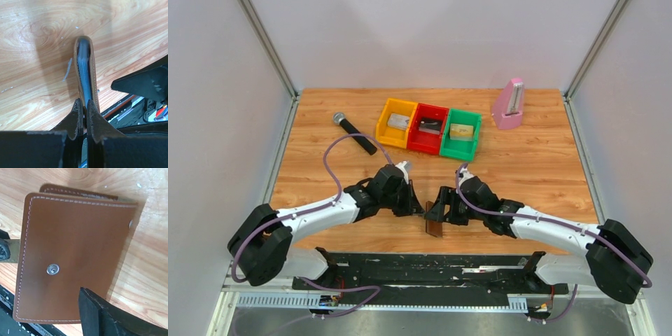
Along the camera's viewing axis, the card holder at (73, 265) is 16.5 centimetres out.
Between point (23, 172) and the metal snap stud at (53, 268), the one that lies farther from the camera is point (23, 172).
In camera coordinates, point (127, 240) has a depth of 18.1 centimetres.
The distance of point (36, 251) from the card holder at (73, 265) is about 3.1 centimetres.
